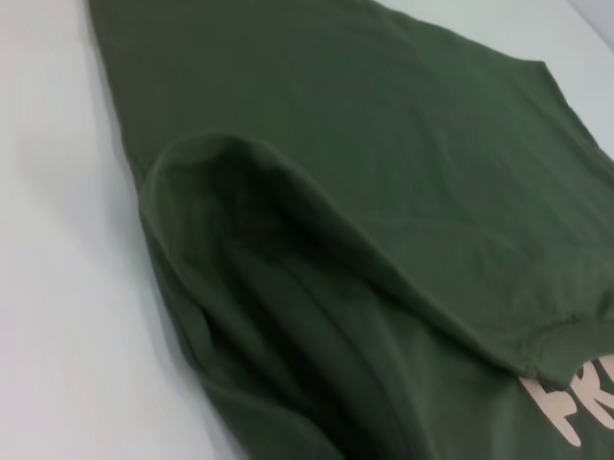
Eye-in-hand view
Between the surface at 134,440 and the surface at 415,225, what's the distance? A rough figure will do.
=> 20 cm
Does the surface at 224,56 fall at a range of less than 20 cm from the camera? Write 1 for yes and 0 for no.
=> 0
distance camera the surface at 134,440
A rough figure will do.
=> It's 18 cm away.
